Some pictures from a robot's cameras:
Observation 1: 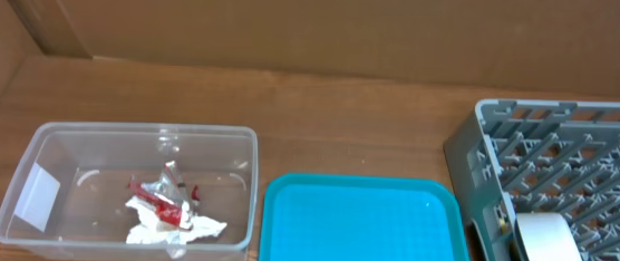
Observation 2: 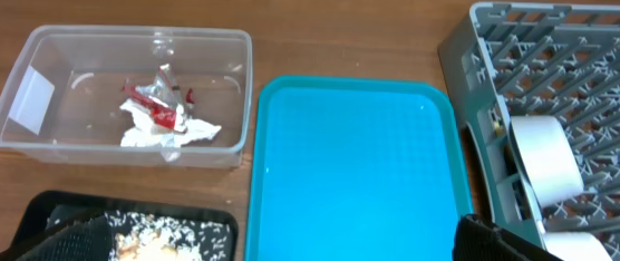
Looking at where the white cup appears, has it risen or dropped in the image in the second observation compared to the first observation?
Risen.
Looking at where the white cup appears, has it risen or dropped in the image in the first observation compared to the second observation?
Dropped.
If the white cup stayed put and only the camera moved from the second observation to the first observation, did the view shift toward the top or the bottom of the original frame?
The top.
